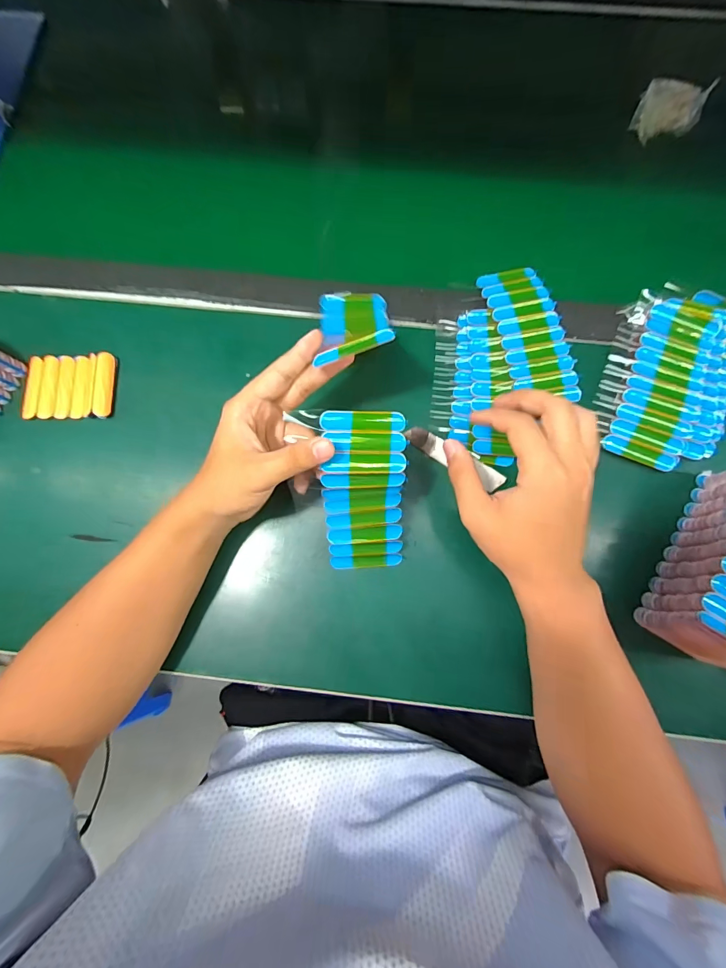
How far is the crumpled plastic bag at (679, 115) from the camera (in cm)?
42.0
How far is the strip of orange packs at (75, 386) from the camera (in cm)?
38.7
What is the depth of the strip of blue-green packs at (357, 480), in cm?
31.9
